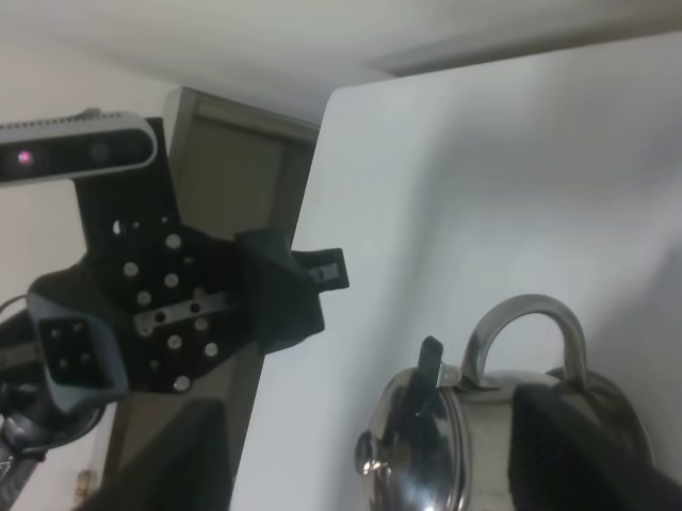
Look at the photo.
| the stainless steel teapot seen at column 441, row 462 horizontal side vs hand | right |
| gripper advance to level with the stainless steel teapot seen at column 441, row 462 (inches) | 3.5 |
